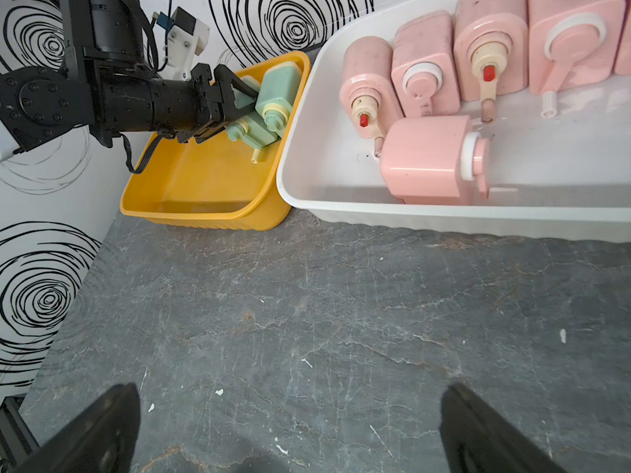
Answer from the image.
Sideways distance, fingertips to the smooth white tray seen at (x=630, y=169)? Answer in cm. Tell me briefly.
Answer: Probably 25.5 centimetres to the right.
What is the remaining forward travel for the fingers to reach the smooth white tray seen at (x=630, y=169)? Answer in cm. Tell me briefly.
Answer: 16.5 centimetres more.
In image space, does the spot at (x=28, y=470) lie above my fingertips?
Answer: No.
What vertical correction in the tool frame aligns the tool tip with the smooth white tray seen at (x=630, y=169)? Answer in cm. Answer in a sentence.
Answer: Moving 1.5 centimetres up aligns it.
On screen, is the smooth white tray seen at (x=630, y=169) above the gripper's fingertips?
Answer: Yes.
